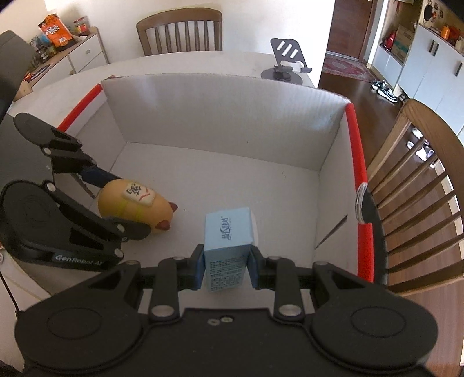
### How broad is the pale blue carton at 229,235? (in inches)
1.0

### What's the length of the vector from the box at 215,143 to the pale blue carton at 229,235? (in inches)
6.4

